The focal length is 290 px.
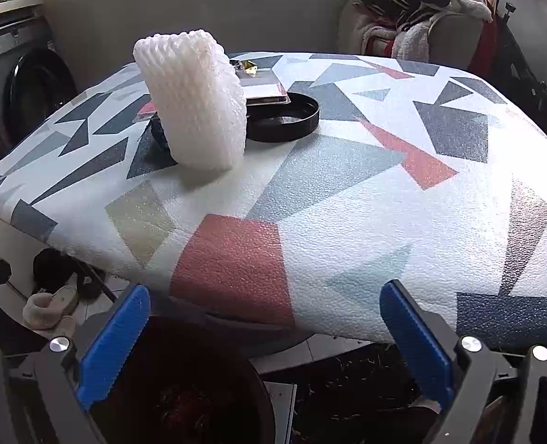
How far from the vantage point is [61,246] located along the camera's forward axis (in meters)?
0.21

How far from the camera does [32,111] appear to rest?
762 mm

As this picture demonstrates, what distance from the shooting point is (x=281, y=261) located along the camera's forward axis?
17.9cm

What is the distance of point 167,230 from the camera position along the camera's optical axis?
0.679 feet

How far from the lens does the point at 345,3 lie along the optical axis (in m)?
1.02

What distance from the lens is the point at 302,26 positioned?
3.578ft

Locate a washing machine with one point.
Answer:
(22, 88)

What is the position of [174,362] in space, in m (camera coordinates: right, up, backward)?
(-0.141, -0.205, -0.363)

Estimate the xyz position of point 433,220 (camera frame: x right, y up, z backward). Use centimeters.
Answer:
(11.7, 0.0, -18.8)

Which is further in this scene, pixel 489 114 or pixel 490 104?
pixel 490 104

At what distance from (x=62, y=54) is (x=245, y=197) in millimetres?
1374

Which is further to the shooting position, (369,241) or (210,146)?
(210,146)

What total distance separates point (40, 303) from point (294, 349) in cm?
73.7

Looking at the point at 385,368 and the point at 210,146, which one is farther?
the point at 385,368

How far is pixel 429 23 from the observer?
0.67 m

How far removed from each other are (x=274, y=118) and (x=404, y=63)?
39.9 cm

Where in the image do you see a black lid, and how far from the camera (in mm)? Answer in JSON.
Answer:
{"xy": [289, 118], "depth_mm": 288}

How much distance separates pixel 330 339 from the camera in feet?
2.02

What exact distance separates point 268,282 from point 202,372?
0.28m
